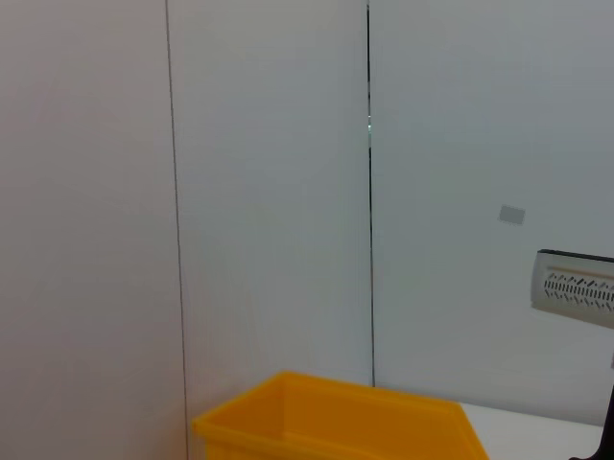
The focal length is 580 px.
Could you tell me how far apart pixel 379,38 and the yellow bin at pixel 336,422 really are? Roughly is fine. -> 547 mm
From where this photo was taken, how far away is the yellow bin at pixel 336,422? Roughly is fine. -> 559 mm
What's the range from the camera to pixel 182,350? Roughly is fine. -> 535 mm
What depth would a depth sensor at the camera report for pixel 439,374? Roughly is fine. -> 840 mm
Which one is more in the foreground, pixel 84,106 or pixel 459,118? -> Pixel 84,106
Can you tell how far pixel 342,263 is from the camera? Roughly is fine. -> 796 mm
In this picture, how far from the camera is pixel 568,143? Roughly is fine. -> 738 mm
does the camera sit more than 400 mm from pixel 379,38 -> Yes
